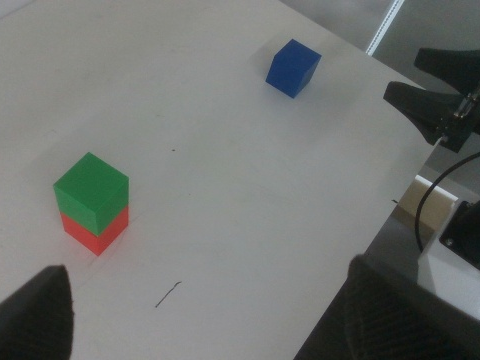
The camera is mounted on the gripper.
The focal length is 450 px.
Question: Along the approach direction, how far is the green cube past the fingertips (inches)?
Answer: 11.5

Question: can u tell if the green cube is left or right of gripper
Answer: left

